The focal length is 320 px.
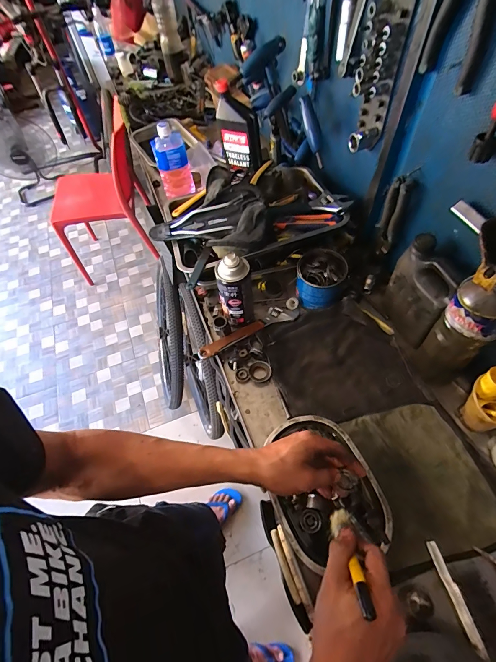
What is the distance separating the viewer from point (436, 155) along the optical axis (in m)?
0.506

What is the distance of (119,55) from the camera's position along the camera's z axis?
1.381 metres

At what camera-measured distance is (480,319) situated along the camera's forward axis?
41.8 centimetres

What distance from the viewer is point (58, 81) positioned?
170.8 centimetres

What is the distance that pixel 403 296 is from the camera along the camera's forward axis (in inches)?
23.32

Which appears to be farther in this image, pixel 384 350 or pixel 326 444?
pixel 384 350

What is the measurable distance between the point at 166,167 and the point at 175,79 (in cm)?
87.2

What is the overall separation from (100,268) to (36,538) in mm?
2035

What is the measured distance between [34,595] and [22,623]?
0.015 meters

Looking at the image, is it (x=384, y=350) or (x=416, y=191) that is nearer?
(x=416, y=191)

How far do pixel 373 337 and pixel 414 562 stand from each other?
0.371 m

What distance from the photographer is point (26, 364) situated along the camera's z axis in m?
1.656

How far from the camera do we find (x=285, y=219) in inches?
28.03

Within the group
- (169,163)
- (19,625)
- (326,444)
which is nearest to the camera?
(19,625)

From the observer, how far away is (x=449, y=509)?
480 millimetres

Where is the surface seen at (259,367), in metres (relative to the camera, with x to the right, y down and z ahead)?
(0.023, 0.073, 0.637)

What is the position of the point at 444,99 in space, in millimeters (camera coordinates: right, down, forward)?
(285, -335, 463)

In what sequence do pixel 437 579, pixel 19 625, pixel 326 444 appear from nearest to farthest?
1. pixel 19 625
2. pixel 326 444
3. pixel 437 579

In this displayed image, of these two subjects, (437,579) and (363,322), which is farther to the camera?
(363,322)

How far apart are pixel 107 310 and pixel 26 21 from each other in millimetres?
1318

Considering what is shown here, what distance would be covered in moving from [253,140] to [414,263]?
56.0cm

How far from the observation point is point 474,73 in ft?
1.341

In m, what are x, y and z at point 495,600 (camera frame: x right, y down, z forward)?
(0.320, 0.349, 0.413)
